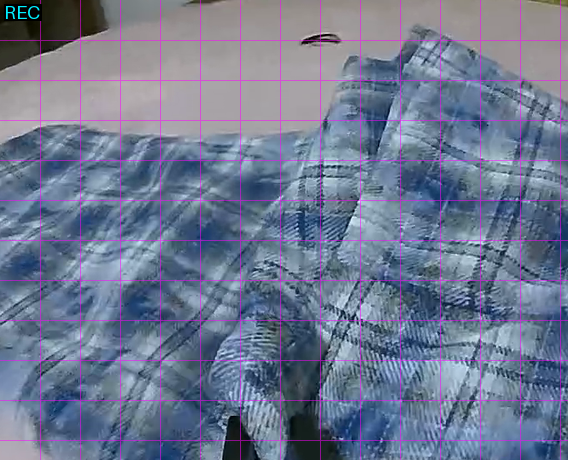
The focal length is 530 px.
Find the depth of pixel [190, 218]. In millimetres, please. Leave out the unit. 253
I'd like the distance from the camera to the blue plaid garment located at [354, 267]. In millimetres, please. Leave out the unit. 176
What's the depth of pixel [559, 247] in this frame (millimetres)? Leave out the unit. 168
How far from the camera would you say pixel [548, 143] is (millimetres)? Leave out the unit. 194
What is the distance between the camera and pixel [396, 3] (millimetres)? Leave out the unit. 928
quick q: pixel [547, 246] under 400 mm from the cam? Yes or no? Yes.
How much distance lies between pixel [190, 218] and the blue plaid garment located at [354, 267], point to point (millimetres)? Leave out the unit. 105
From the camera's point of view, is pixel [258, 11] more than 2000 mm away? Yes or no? No.
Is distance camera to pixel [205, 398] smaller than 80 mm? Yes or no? No.
